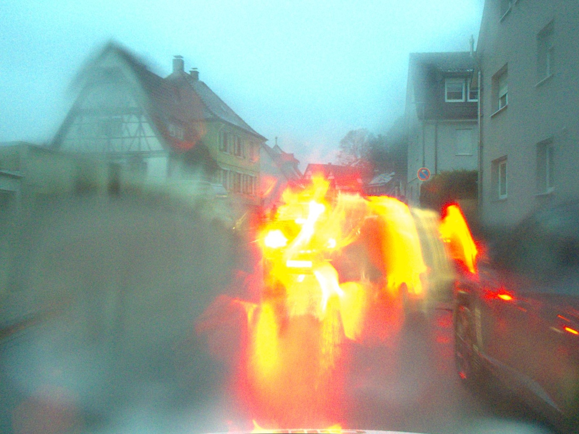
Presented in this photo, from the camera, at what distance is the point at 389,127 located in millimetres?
27158

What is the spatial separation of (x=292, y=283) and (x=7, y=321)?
18.1ft

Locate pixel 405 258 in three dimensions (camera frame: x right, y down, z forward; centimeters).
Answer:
(260, 89, 1314)

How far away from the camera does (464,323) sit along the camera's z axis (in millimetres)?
5716

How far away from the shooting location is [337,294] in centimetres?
1150

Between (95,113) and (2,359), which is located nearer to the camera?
(2,359)

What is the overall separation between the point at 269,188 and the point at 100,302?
59.6 meters

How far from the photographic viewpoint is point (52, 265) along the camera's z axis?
15.8 metres

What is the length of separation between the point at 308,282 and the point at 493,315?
22.8 feet

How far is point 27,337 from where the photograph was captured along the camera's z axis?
7.16m

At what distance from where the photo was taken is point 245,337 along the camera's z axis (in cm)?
731

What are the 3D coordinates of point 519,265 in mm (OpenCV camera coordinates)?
(1856, 375, 4713)

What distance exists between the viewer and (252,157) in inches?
1964

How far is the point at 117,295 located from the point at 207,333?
380 cm

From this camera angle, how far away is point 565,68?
44.6 ft

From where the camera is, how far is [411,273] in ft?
43.1

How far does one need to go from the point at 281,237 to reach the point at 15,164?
1485 centimetres

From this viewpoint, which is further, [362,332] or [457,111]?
[457,111]

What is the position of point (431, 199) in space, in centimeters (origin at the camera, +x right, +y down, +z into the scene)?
(661, -77, 2715)

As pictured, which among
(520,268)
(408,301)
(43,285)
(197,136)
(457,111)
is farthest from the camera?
(197,136)

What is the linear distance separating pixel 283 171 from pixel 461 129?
1501 inches

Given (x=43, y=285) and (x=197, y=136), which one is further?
(x=197, y=136)

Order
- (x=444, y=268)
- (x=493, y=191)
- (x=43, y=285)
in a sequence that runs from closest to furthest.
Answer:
(x=43, y=285) → (x=444, y=268) → (x=493, y=191)
